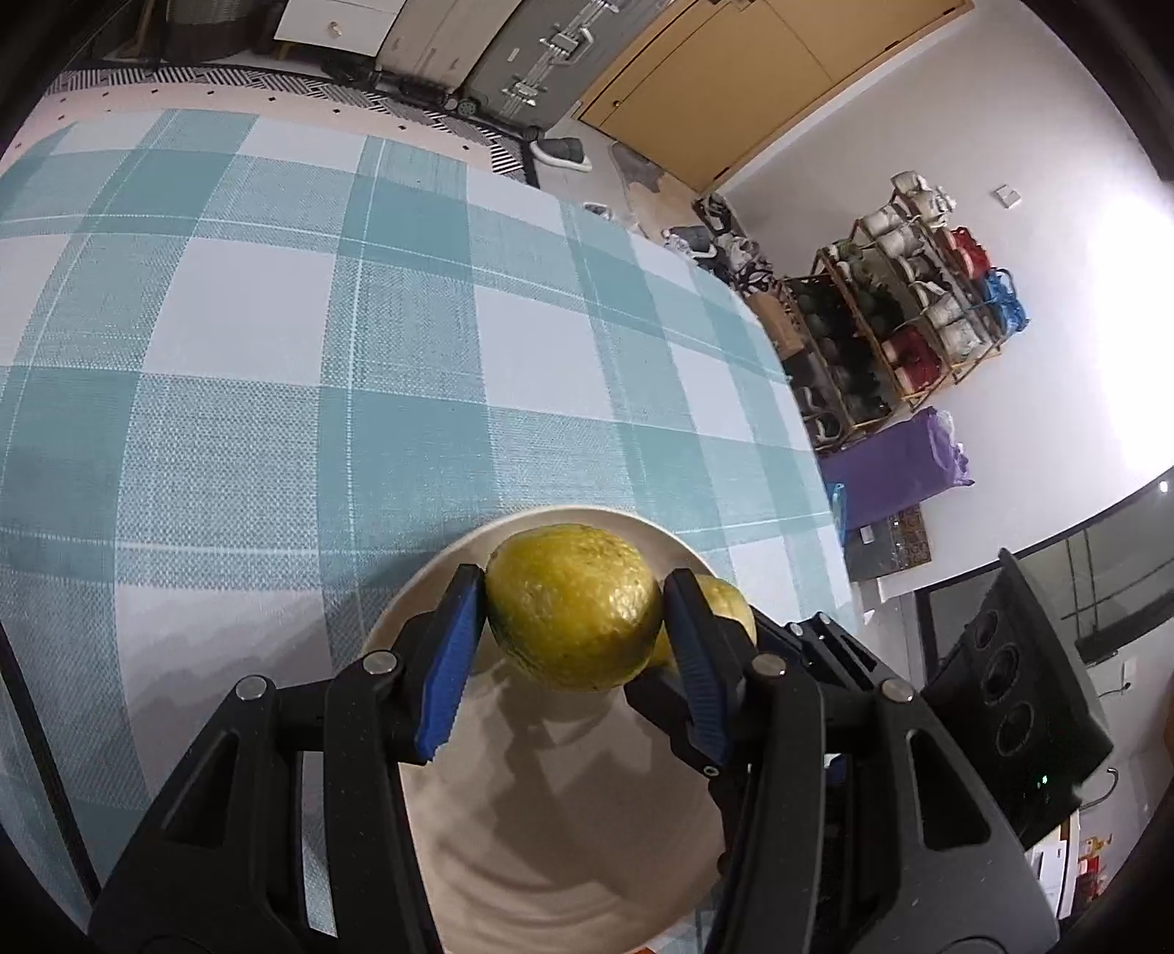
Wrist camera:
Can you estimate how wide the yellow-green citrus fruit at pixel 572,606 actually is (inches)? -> approximately 1.8 in
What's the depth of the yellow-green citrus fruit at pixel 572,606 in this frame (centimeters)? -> approximately 10.5 cm
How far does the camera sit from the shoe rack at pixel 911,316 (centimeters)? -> approximately 131.3 cm
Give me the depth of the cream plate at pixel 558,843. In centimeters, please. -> approximately 14.9 cm
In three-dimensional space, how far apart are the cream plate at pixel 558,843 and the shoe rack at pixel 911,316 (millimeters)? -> approximately 1886 mm
